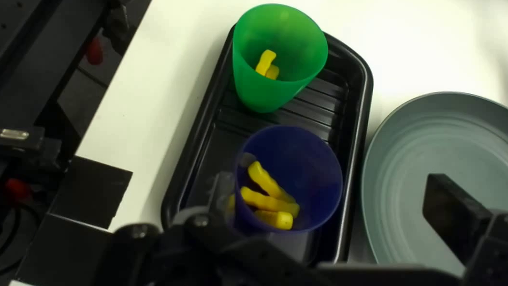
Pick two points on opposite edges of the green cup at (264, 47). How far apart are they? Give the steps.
True size ~ 7.7 cm
Edges: (237, 20), (304, 87)
Size in pixels = sqrt((304 - 237)**2 + (87 - 20)**2) = 95 px
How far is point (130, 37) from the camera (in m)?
0.354
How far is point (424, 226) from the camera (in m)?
0.334
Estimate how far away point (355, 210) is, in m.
0.317
